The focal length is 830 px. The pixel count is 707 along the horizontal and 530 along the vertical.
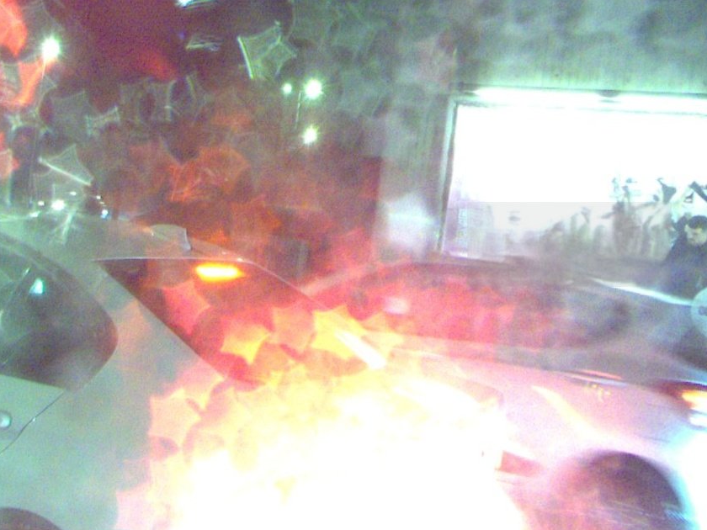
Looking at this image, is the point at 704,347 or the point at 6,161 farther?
the point at 6,161

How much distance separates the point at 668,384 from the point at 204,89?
27380 mm

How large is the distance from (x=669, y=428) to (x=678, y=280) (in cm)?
613

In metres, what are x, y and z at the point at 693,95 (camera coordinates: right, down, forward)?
(3.63, -1.81, 9.82)

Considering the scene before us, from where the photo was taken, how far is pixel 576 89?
10.2 m

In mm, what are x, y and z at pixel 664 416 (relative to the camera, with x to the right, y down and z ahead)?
(1546, 733, 4666)

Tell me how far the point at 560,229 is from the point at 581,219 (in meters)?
0.25

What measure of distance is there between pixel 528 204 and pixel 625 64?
1.96 metres

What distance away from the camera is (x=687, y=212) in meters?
10.4

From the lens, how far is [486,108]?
10998mm

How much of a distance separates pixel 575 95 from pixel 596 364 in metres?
5.98

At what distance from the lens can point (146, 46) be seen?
27158 mm

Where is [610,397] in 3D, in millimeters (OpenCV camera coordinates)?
(1318, 665, 4764)

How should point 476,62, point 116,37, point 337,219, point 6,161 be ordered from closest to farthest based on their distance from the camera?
point 476,62 < point 337,219 < point 116,37 < point 6,161

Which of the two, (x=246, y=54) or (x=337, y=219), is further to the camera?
(x=246, y=54)

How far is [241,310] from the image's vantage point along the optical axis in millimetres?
2932

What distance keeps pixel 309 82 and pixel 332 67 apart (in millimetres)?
1710

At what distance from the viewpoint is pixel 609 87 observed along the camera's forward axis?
1068 centimetres

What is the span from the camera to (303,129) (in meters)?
36.8

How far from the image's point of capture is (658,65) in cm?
1053

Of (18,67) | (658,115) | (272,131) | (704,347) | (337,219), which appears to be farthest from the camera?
(18,67)

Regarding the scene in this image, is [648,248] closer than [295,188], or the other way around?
[648,248]

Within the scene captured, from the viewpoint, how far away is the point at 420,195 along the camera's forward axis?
450 inches
